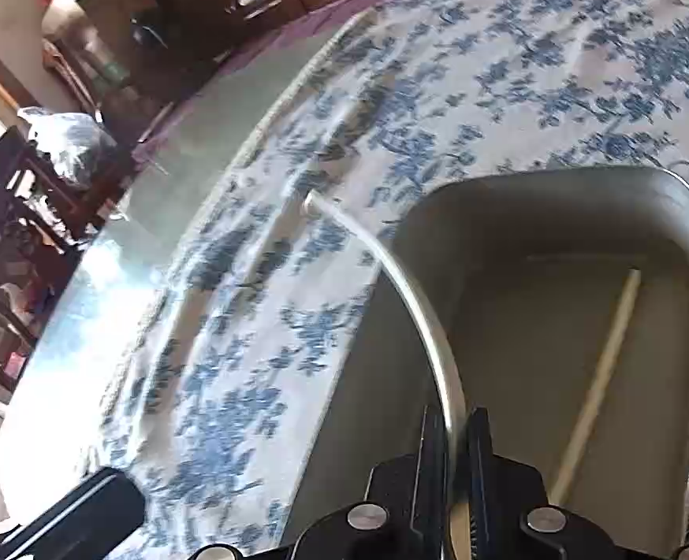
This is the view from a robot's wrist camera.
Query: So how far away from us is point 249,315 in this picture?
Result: 32.9 cm
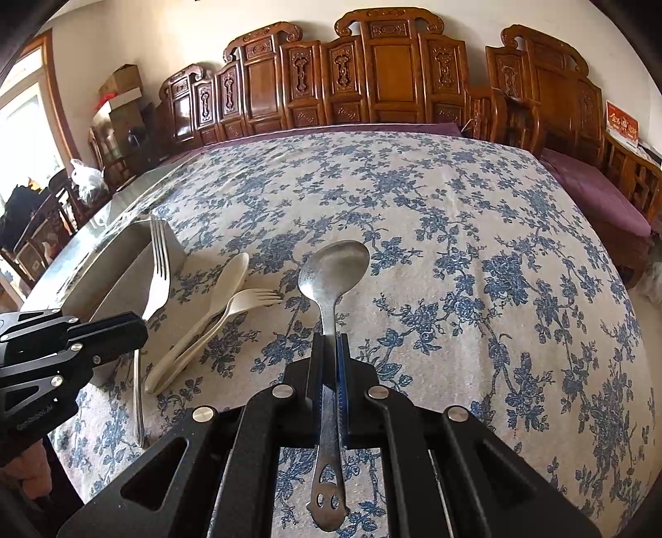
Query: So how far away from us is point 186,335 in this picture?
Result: 19.1 cm
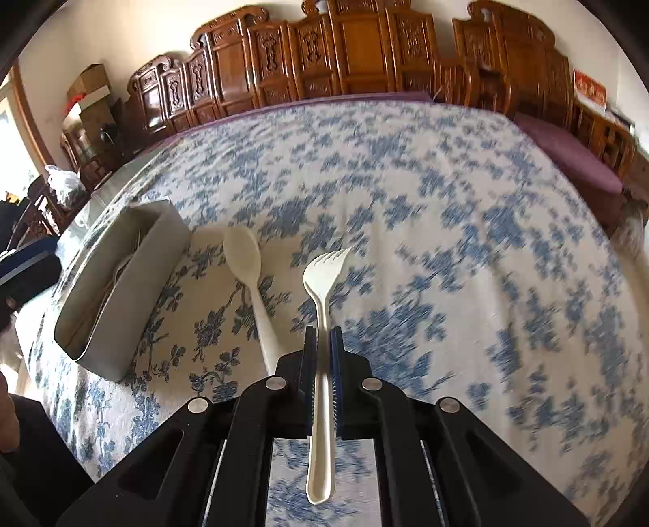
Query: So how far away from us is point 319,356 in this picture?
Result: 10.7 cm
